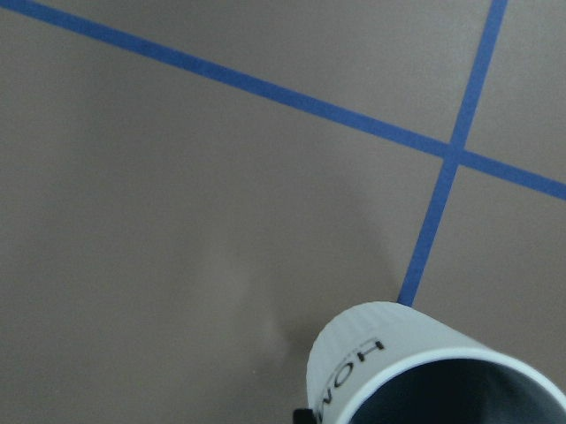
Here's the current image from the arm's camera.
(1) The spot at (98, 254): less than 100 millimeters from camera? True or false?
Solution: false
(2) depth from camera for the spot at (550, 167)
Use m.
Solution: 0.258
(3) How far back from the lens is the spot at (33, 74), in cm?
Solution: 24.6
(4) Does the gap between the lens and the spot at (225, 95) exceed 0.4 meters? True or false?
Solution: false
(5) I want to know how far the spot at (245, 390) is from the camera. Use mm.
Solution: 250
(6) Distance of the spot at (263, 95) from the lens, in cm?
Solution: 25.1
